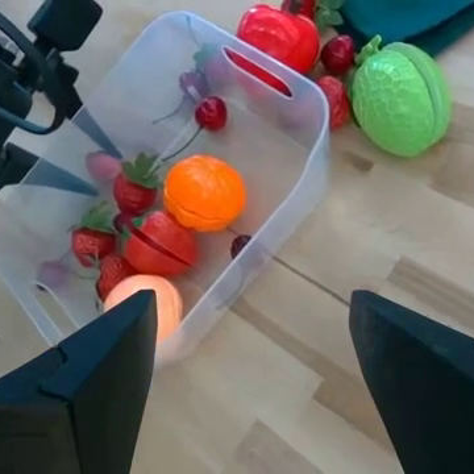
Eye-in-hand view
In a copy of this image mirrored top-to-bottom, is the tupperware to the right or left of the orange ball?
right
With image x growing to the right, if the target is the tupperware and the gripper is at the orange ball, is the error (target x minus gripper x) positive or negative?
positive
